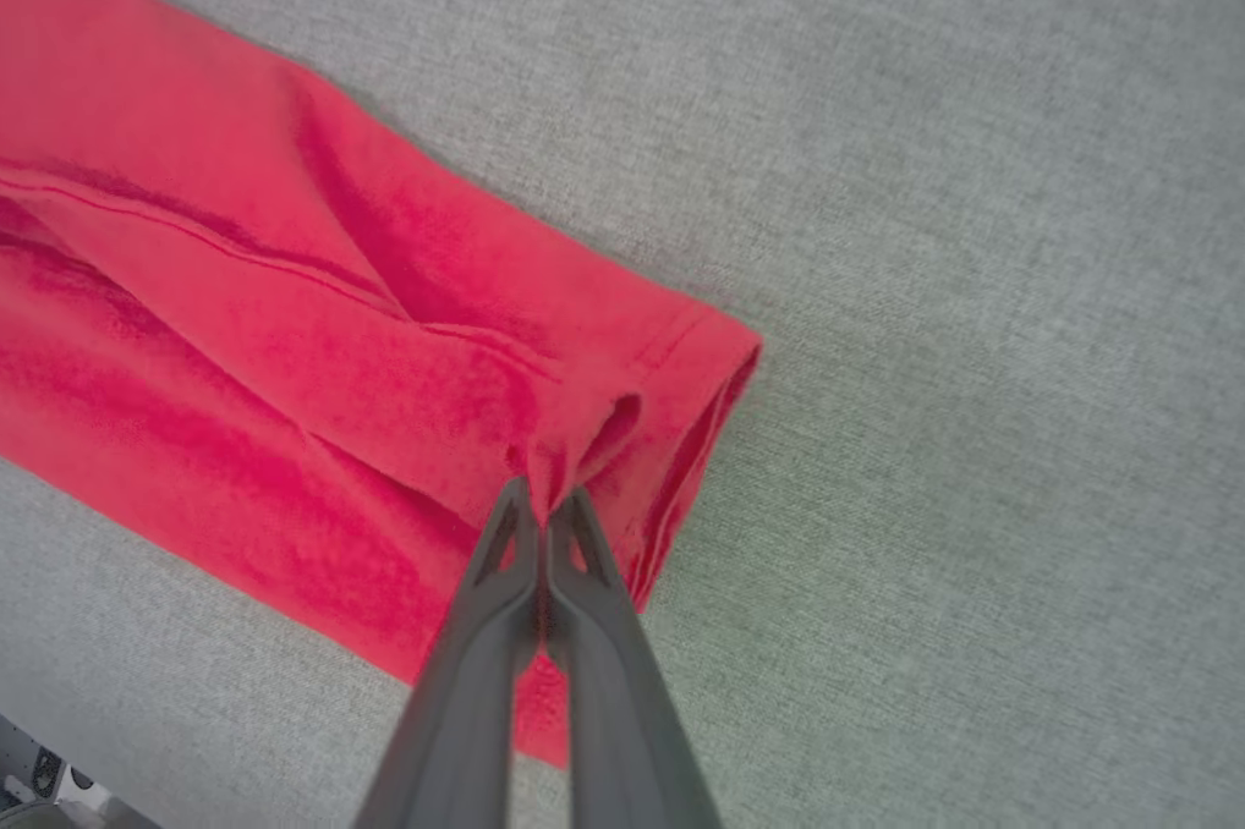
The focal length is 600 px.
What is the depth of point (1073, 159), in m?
0.133
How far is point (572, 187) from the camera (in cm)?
15.2
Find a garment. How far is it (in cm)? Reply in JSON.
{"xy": [243, 352], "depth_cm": 15.3}
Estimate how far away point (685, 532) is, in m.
0.149
